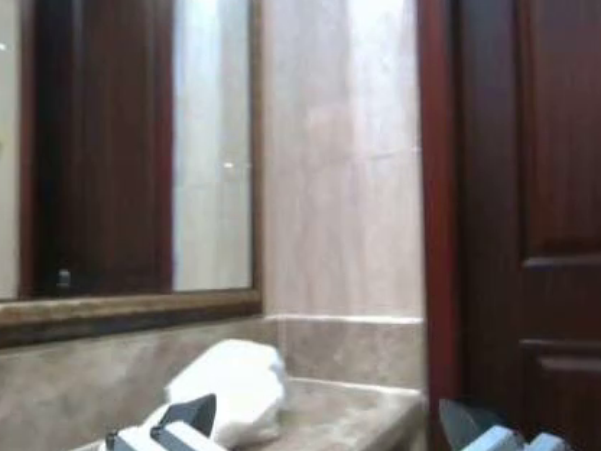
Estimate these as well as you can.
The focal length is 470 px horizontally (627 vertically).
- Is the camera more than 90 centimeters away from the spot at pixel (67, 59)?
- yep
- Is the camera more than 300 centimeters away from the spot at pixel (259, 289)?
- nope
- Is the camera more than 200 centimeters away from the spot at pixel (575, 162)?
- nope
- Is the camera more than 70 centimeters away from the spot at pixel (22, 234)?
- yep
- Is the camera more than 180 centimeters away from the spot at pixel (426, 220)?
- nope
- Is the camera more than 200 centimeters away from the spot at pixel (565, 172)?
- nope
